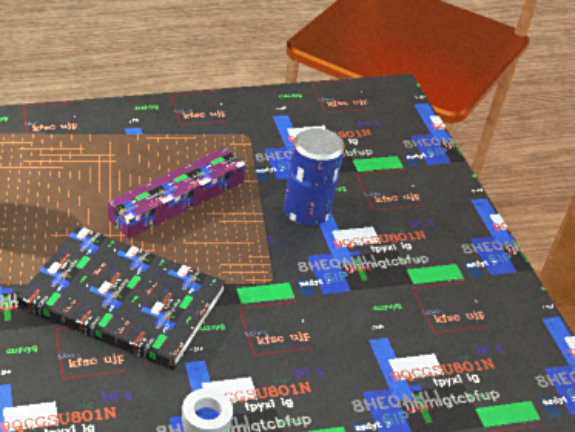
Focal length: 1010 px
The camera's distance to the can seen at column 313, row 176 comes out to 133 cm.
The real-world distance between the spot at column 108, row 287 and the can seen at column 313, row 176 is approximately 31 cm.
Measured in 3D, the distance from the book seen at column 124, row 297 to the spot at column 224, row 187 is 26 cm.
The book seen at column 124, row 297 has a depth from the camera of 122 cm.
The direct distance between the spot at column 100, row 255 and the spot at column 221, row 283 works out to 16 cm.
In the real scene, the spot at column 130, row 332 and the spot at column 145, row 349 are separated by 3 cm, point to point.
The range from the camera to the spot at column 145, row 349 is 116 cm.
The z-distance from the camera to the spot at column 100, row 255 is 127 cm.
